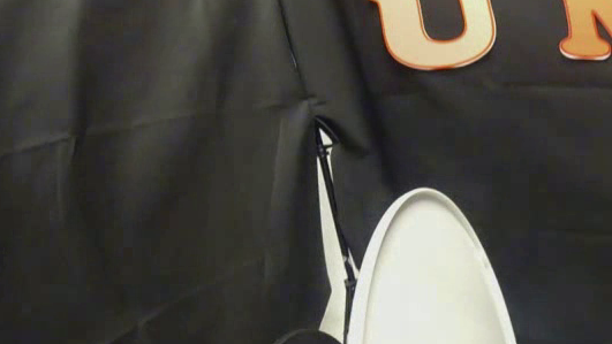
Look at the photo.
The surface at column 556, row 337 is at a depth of 84.0 cm.
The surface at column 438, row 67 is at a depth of 95.8 cm.
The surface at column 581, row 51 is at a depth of 70.3 cm.
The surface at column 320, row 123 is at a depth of 123.6 cm.
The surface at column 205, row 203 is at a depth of 85.2 cm.
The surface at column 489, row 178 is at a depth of 92.3 cm.
